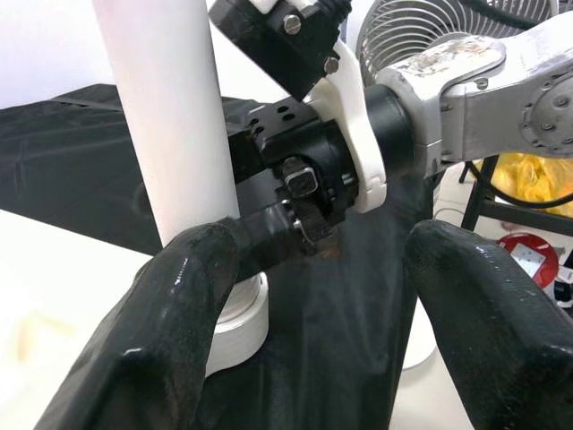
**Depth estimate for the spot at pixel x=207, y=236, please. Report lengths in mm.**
Roughly 87 mm

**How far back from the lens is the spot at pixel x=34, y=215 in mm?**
Roughly 346 mm

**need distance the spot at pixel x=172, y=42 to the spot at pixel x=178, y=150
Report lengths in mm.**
Roughly 37 mm

